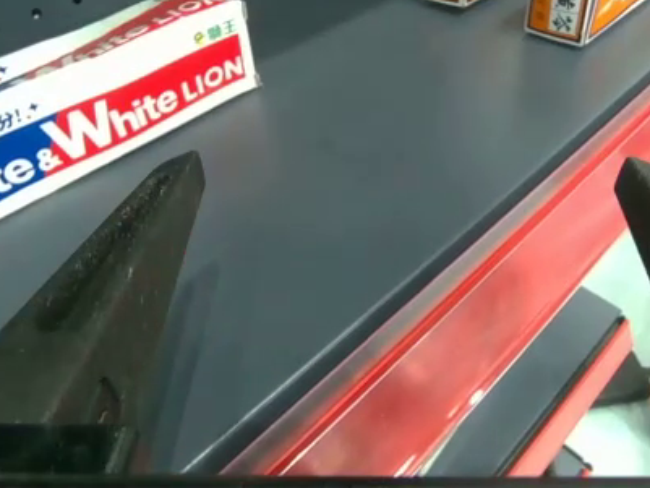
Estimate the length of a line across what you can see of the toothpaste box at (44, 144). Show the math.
True span ≈ 4.4 cm
Edges: (14, 84), (64, 184)
Span in the image = √((64 − 14)² + (184 − 84)²) = 112 px
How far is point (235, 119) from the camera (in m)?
0.250
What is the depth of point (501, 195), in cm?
20.7
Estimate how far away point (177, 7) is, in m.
0.238
